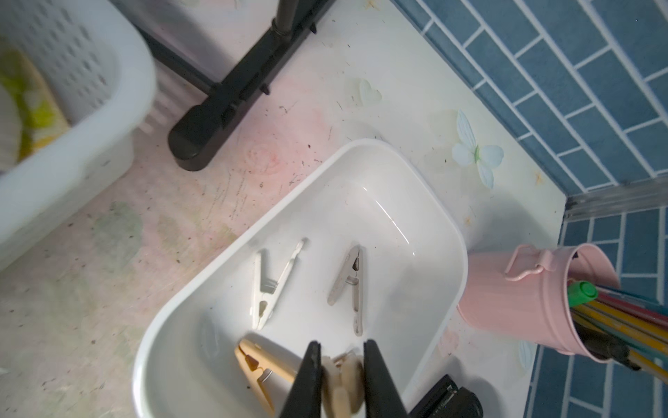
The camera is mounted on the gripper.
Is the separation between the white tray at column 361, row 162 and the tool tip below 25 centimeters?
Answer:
yes
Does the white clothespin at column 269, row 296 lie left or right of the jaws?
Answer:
left
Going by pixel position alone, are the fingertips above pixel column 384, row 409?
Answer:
yes
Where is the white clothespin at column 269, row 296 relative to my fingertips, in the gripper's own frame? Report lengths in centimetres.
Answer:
left 6.0 centimeters, down 6.0 centimeters, forward 8.9 centimeters
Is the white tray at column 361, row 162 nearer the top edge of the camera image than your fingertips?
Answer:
yes
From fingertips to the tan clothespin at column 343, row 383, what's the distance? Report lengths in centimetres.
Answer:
1.6 centimeters
